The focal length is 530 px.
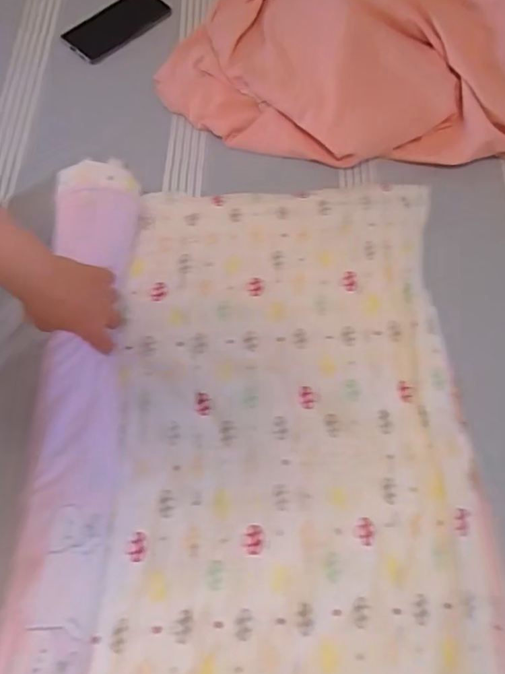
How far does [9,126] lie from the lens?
91.6cm

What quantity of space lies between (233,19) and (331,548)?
71.8 cm

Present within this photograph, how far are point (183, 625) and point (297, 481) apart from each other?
16.2 cm

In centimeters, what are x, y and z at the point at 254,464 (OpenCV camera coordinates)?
(0.6, 12.9, 60.0)

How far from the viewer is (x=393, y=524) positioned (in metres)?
0.579

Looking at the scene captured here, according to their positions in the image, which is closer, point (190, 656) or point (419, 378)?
point (190, 656)

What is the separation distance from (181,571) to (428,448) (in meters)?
0.279

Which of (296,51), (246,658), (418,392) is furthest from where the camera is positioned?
(296,51)

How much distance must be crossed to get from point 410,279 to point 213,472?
1.041 feet

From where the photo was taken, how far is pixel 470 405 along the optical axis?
1.956 ft

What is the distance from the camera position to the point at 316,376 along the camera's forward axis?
62.5cm

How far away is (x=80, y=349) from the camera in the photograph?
58.2cm

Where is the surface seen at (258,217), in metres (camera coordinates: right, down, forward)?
(0.009, -0.157, 0.679)

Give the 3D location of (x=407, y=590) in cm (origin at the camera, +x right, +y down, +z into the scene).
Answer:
(15.5, 24.2, 56.0)

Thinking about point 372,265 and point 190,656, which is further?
point 372,265

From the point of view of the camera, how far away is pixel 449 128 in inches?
27.57

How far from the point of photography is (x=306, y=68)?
0.690 m

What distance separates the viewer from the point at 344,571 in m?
0.568

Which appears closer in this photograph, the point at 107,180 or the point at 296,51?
the point at 107,180

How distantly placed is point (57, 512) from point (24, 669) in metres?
0.112

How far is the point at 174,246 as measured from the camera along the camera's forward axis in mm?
671

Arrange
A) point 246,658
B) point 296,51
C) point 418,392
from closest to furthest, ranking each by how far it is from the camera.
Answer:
point 246,658 < point 418,392 < point 296,51

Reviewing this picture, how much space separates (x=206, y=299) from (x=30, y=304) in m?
0.199
